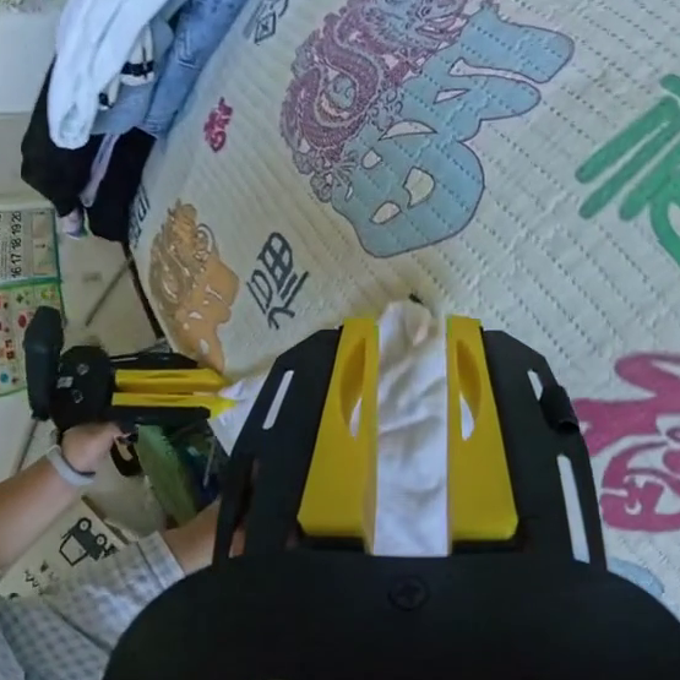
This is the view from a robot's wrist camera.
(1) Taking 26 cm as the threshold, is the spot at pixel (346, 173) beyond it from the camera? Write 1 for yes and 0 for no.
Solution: 0
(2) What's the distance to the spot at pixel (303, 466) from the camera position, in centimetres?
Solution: 7.3 cm
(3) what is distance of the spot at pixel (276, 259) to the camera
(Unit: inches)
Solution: 8.5 in
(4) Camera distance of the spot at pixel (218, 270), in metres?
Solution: 0.266 m
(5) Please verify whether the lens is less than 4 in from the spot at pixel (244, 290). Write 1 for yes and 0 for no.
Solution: 0
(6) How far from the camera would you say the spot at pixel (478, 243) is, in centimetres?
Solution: 13.3 cm
